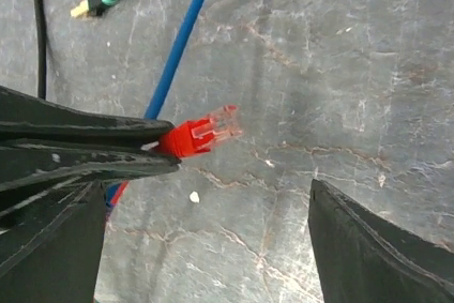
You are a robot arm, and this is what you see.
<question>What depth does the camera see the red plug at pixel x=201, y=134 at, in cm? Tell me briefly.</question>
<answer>From the viewpoint of this photo, the red plug at pixel x=201, y=134 is 17 centimetres away.</answer>
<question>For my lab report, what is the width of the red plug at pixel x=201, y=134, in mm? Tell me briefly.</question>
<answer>Width-wise, the red plug at pixel x=201, y=134 comes in at 13 millimetres.</answer>
